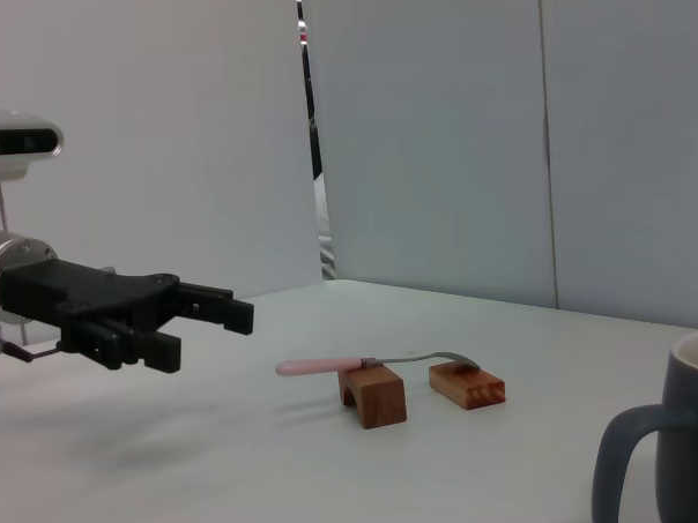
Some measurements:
| the spot at [495, 255] observed depth | 78.9 cm |
| the spot at [245, 98] depth | 94.5 cm |
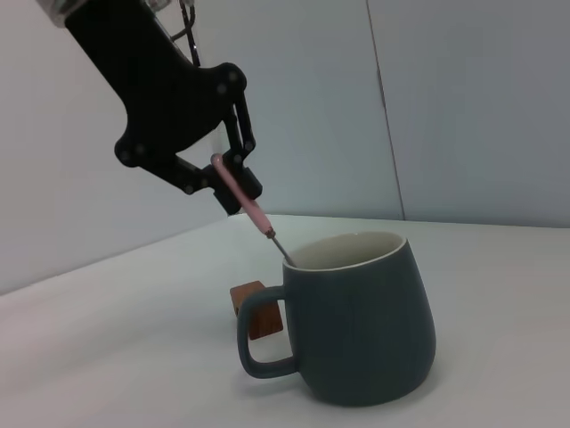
| the spot at [201, 399] observed depth | 37.6 cm |
| the spot at [139, 172] depth | 91.6 cm |
